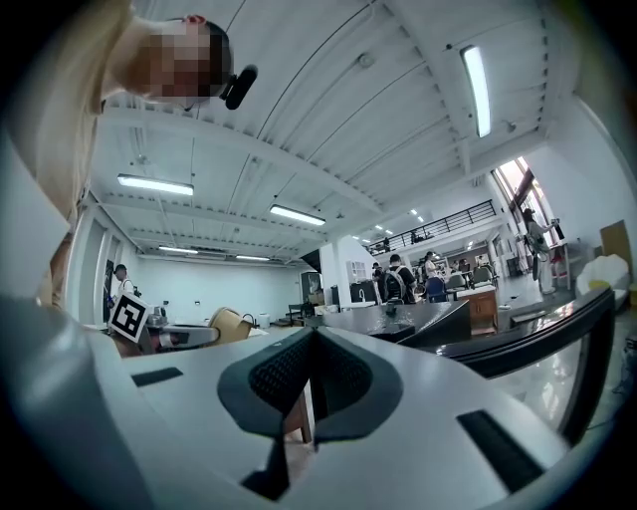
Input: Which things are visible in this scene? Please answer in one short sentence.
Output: The scene shows a gripper, several people, chairs, ceiling lights, a black-and-white marker and an upper level with a railing.
Input: Guess how far the surface at (346,289) is from the lens. Use cm. Round it. Spell it out.
Output: Three hundred ninety-four centimetres.
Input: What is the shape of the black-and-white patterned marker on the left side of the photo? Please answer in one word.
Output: Square
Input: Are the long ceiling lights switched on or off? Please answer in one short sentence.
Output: The ceiling lights are switched on.
Input: distance from the surface at (369,172) to the spot @ (230,324), in cm? Round it. Spell it out.
Output: Two hundred seventy-eight centimetres.
Input: depth of the spot @ (230,324)
Use cm. Round it. Spell it out.
Output: Twenty-five centimetres.
Input: Camera-to-surface at (295,205) range, in cm? Round it. Spell it out.
Output: Three hundred eight centimetres.
